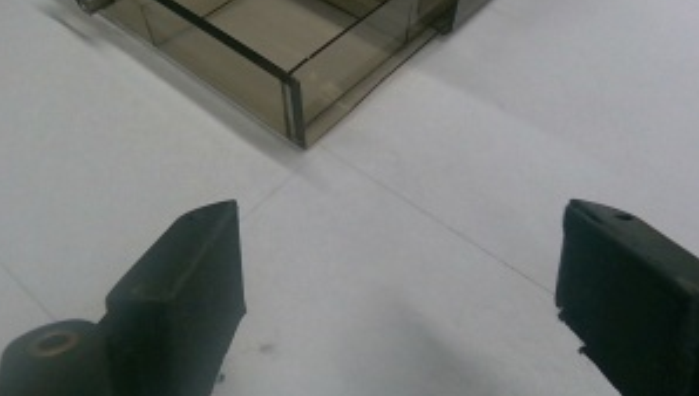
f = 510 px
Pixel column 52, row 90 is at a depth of 18.5 cm.
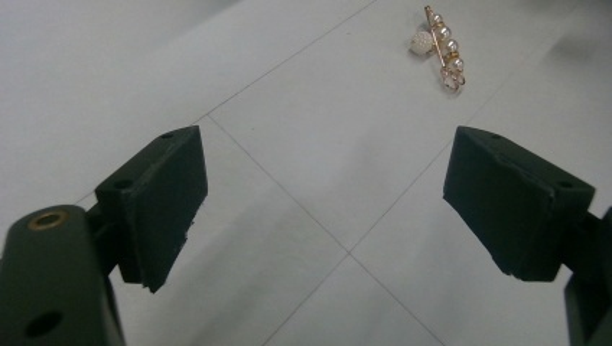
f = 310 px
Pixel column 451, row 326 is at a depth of 11.8 cm.
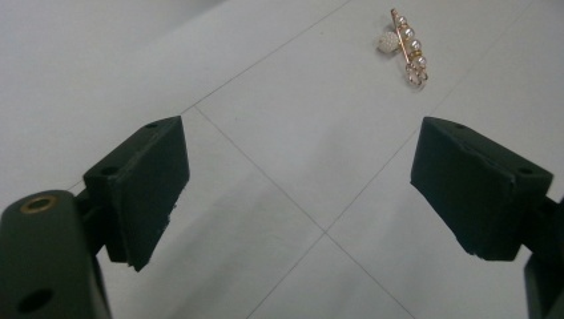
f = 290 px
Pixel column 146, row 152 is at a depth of 7.5 cm.
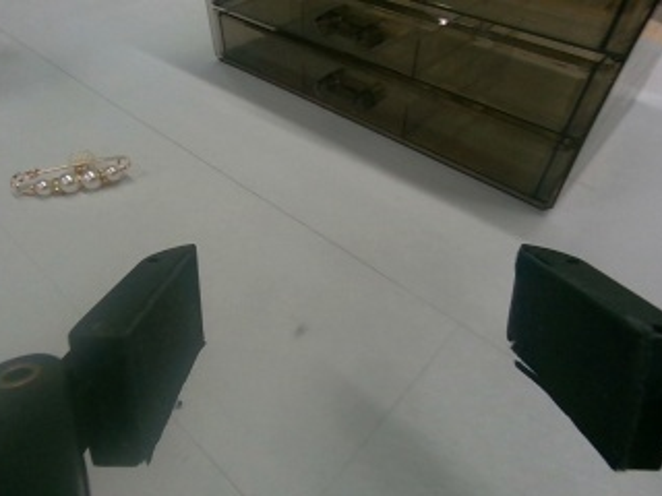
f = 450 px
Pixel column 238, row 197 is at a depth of 21.2 cm.
